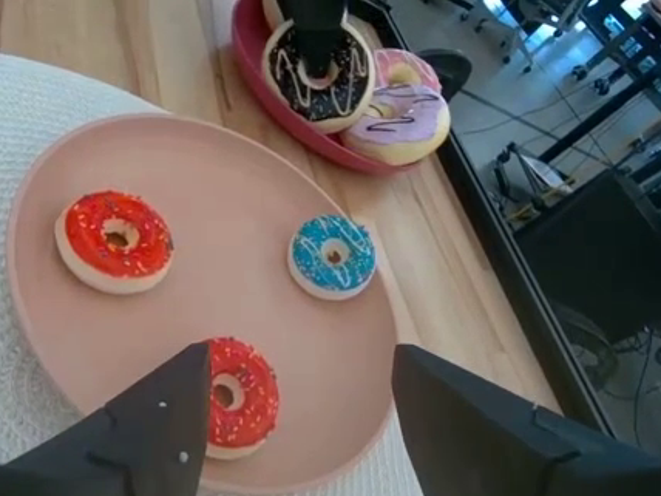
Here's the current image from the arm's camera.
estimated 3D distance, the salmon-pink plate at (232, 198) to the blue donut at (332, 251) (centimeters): 6
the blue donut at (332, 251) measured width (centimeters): 5
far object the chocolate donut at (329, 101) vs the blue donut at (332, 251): chocolate donut
